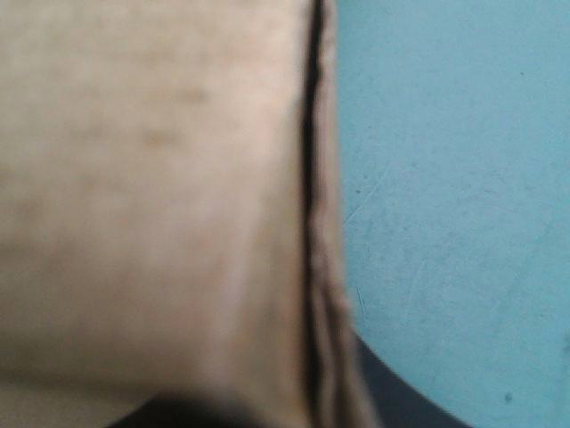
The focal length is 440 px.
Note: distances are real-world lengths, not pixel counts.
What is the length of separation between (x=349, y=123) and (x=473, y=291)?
0.344ft

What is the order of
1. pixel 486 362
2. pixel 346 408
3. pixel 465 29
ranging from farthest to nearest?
pixel 465 29, pixel 486 362, pixel 346 408

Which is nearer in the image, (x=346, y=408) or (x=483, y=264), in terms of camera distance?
(x=346, y=408)

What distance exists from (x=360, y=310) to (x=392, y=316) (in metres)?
0.015

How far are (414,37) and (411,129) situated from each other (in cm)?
5.9

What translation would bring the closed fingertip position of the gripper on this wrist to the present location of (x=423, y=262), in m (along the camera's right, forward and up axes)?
(0.067, 0.093, -0.002)

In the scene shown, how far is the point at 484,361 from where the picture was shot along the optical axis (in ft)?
0.653

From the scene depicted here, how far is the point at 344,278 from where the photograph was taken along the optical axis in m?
0.215

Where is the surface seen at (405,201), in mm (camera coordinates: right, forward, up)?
(62, 225, -4)

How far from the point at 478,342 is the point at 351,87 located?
14.5 centimetres

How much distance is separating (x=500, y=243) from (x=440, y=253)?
2.9 cm

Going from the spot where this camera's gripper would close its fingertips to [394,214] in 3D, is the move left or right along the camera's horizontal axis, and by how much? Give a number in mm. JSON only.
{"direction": "right", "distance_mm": 55}

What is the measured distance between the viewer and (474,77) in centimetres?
24.4

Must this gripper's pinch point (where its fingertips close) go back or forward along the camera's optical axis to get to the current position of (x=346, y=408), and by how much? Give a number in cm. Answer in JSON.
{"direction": "back", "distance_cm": 5.7}

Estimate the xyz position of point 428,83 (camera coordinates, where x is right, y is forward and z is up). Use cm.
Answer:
(8.0, 24.5, 6.1)

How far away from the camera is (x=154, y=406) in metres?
0.064

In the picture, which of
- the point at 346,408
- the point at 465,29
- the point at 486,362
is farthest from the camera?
the point at 465,29

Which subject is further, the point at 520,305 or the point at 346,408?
the point at 520,305

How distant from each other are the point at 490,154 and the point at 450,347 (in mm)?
99

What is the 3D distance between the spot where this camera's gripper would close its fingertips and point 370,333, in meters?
0.099

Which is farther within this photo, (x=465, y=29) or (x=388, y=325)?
(x=465, y=29)

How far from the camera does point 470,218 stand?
0.721 ft

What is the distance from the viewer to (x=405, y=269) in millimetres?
215

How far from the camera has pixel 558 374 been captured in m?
0.195

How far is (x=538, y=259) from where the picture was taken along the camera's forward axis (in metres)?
0.211

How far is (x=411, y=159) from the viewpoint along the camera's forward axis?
0.232m

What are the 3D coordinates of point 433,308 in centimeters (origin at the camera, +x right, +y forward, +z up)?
(7.0, 20.8, -5.4)
